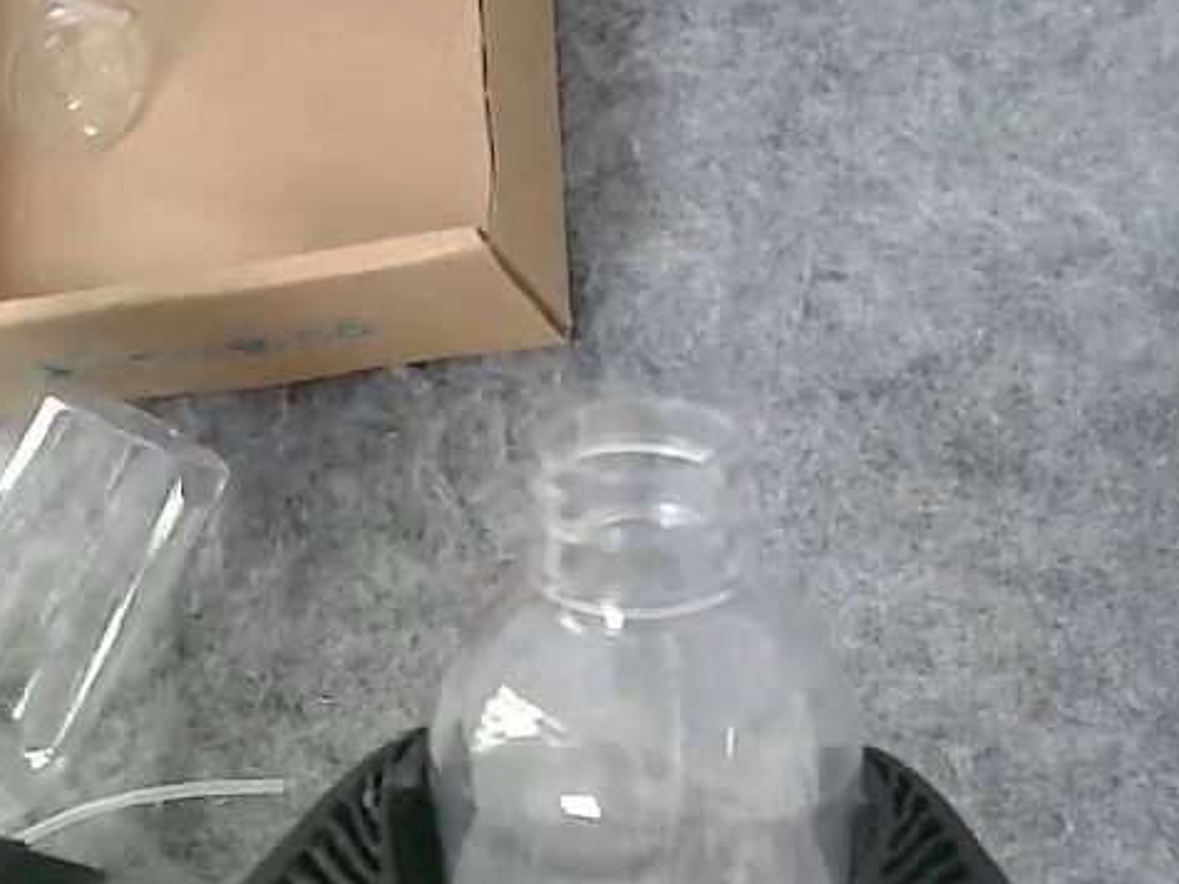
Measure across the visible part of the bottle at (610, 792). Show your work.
True size ≈ 4.7 cm
Endpoints: (438, 792), (855, 792)
Apparent size = 855 − 438 = 417 px
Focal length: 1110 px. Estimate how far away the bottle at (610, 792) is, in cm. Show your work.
Distance from the camera = focal length × true size / apparent size = 1110 × 4.7 / 417 = 12.5 cm
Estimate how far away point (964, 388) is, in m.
0.237
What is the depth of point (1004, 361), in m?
0.236
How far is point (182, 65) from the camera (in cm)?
28.5
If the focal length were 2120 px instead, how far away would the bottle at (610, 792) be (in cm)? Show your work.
Distance from the camera = focal length × true size / apparent size = 2120 × 4.7 / 417 = 23.9 cm
